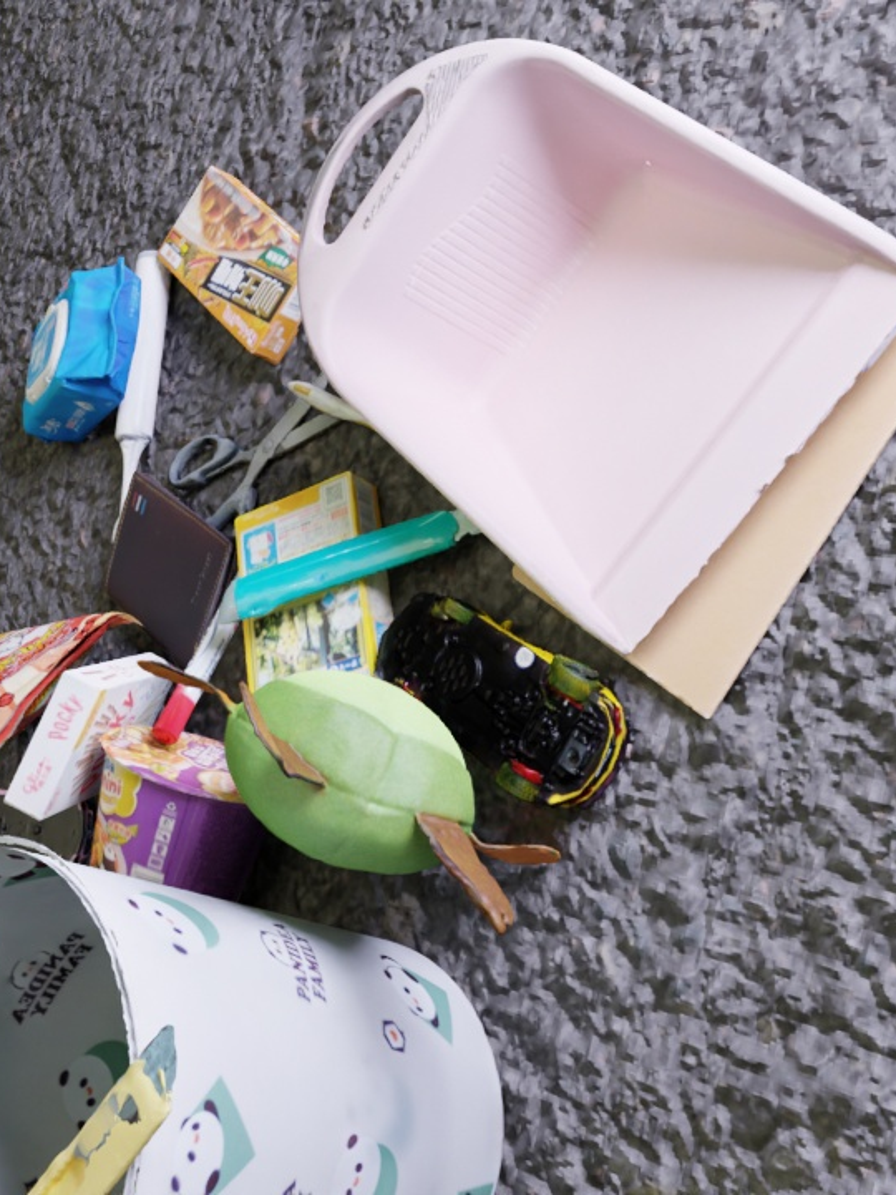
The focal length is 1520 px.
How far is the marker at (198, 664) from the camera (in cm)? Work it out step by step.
Edges: (237, 583), (153, 741)
Real size parallel to the image plane ~ 10.7 cm
Size in the image = sqrt((237 - 153)**2 + (741 - 583)**2) = 179 px
Depth = focal length * real size / size in the image = 1520 * 10.7 / 179 = 90.9 cm
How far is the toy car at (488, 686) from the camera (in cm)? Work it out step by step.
Edges: (381, 642), (618, 768)
Real size parallel to the image plane ~ 13.6 cm
Size in the image = sqrt((618 - 381)**2 + (768 - 642)**2) = 268 px
Depth = focal length * real size / size in the image = 1520 * 13.6 / 268 = 77.1 cm
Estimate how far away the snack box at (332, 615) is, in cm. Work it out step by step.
Edges: (341, 472), (340, 669)
Real size parallel to the image plane ~ 11.4 cm
Size in the image = sqrt((341 - 340)**2 + (669 - 472)**2) = 197 px
Depth = focal length * real size / size in the image = 1520 * 11.4 / 197 = 88.0 cm
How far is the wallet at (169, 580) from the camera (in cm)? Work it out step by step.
Edges: (137, 472), (183, 665)
Real size parallel to the image plane ~ 12.9 cm
Size in the image = sqrt((183 - 137)**2 + (665 - 472)**2) = 198 px
Depth = focal length * real size / size in the image = 1520 * 12.9 / 198 = 99.0 cm
